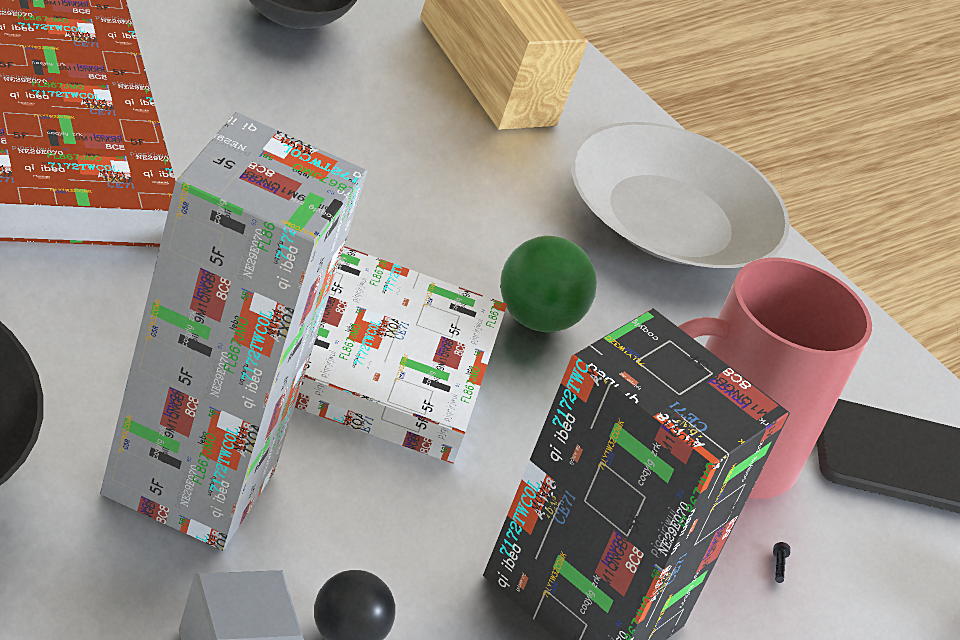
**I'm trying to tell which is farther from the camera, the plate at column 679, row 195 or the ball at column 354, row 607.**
plate

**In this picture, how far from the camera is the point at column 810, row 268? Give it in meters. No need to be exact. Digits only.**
1.3

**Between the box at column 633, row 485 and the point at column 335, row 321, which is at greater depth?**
point at column 335, row 321

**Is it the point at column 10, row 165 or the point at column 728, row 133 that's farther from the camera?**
point at column 728, row 133

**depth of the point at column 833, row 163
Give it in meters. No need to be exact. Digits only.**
3.0

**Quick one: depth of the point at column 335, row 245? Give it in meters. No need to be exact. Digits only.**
1.1

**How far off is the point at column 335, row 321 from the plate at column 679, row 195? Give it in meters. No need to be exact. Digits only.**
0.3

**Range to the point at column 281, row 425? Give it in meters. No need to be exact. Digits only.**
1.1

